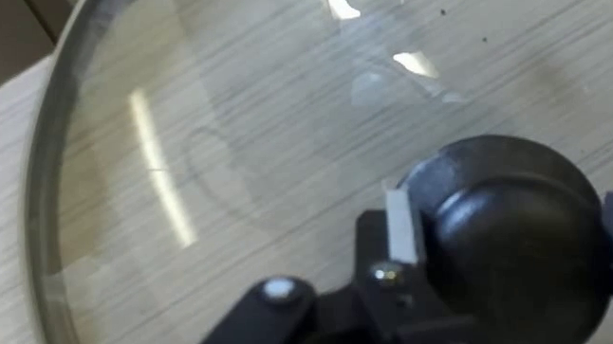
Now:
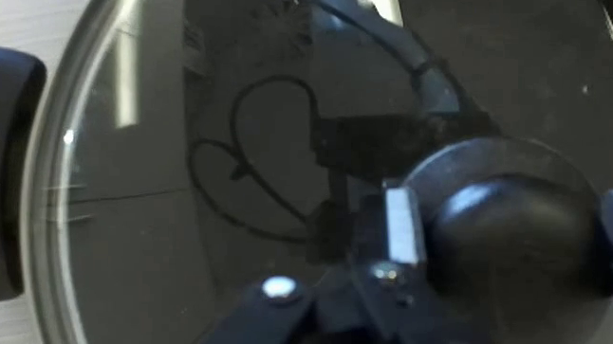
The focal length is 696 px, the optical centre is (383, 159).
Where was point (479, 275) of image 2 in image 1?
moved
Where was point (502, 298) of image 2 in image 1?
moved
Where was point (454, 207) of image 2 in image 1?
moved
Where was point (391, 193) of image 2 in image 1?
moved
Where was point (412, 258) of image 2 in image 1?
moved
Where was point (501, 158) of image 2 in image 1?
moved
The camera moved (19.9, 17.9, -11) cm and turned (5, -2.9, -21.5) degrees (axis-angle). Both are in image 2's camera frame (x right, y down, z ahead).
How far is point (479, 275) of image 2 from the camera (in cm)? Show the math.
Match in image 1: it moved, so can't triangulate
Estimated depth: about 15.5 cm
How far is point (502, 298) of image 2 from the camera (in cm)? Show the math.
Match in image 1: it moved, so can't triangulate
Estimated depth: about 15.6 cm
